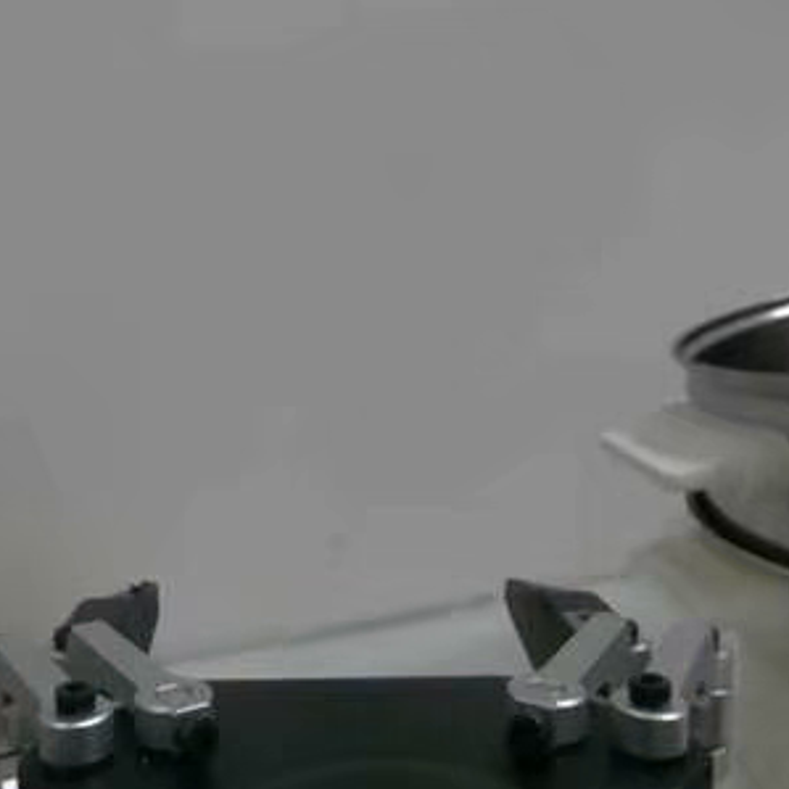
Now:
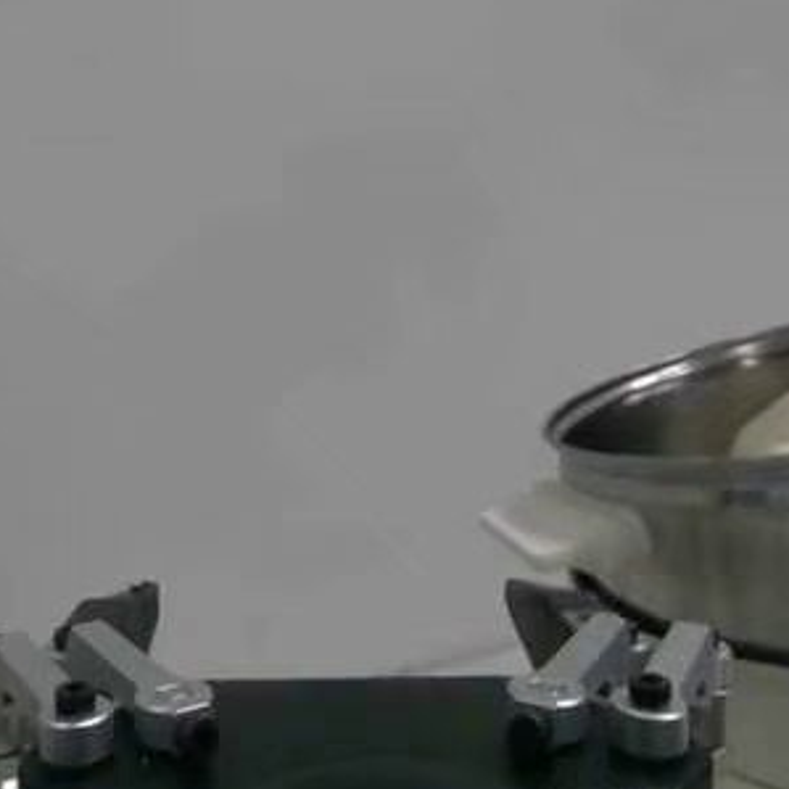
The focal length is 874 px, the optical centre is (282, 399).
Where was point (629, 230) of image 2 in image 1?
[762, 156]
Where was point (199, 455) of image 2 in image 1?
[291, 367]
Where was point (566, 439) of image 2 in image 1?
[698, 359]
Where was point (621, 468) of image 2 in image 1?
[763, 387]
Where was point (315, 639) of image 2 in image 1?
[395, 560]
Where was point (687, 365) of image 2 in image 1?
out of view
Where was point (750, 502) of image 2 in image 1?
out of view
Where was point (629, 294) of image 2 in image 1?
[755, 225]
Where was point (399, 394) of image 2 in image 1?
[500, 317]
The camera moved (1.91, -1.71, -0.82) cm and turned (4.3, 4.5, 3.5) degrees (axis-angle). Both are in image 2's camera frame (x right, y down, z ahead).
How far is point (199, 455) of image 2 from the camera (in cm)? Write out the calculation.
Same point in image 1: (291, 367)
Lens distortion: small
With the camera's turn undone = (291, 367) rotated by (-4.3, -4.5, -3.5) degrees = (222, 434)
Parallax in x = 222 - 199 = 23 px
Pixels from centre = 222 - 282 = -60 px
Depth = (focal length * move right - pixels from centre * move ahead) / parallax = (874 * 1.91 - (-60) * (-0.82)) / 23 = (1669.34 - 49.2) / 23 = 1620.14 / 23 = 70.4 cm
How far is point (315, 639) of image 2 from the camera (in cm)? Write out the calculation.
Same point in image 1: (395, 560)
Lens distortion: small
With the camera's turn undone = (395, 560) rotated by (-4.3, -4.5, -3.5) degrees = (339, 622)
Parallax in x = 339 - 315 = 24 px
Pixels from centre = 339 - 282 = 57 px
Depth = (focal length * move right - pixels from centre * move ahead) / parallax = (874 * 1.91 - 57 * (-0.82)) / 24 = (1669.34 - (-46.74)) / 24 = 1716.08 / 24 = 71.5 cm
